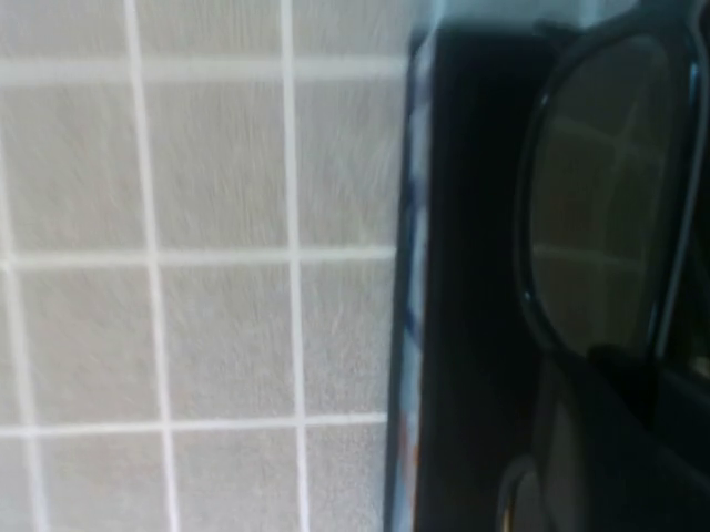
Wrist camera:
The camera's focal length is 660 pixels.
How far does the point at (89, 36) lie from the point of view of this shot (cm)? 18.4
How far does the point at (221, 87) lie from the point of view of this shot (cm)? 18.8
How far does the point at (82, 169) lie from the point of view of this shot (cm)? 19.0
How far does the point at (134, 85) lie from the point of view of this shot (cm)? 18.7
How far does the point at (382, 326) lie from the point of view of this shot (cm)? 20.3
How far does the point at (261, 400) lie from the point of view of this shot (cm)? 20.5
